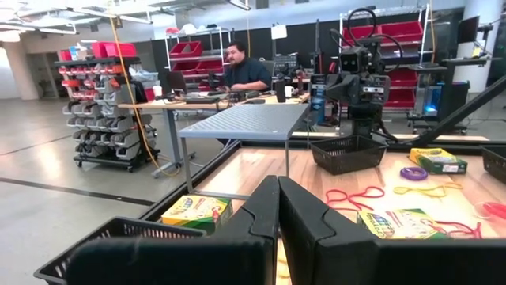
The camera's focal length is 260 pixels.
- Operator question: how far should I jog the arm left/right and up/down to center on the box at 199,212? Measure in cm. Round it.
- 10 cm to the left and 19 cm down
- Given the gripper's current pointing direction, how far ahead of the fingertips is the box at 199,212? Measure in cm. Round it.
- Approximately 26 cm
